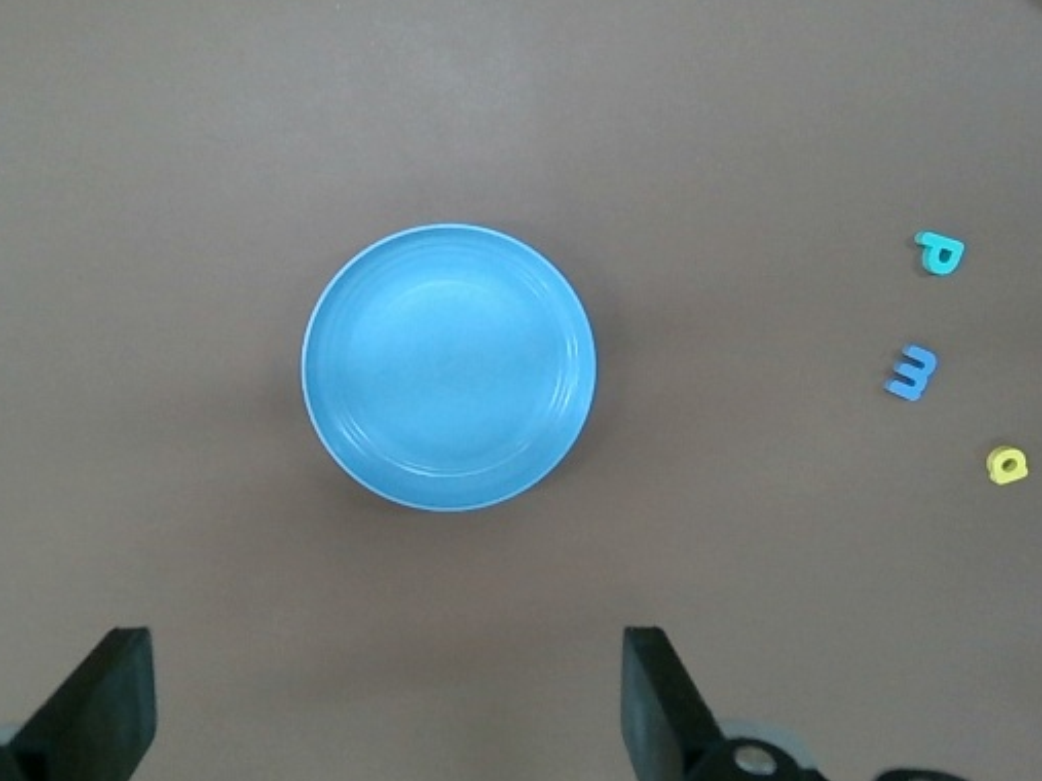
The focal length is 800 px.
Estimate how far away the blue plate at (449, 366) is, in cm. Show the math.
True size ≈ 19.6 cm
Edge pixels: (303, 367), (594, 367)
Size in the image = 594 - 303 = 291 px
Distance from the camera = focal length × true size / size in the image = 800 × 19.6 / 291 = 53.9 cm
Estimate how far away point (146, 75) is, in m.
0.521
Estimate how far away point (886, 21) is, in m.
0.527
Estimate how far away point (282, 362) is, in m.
0.555
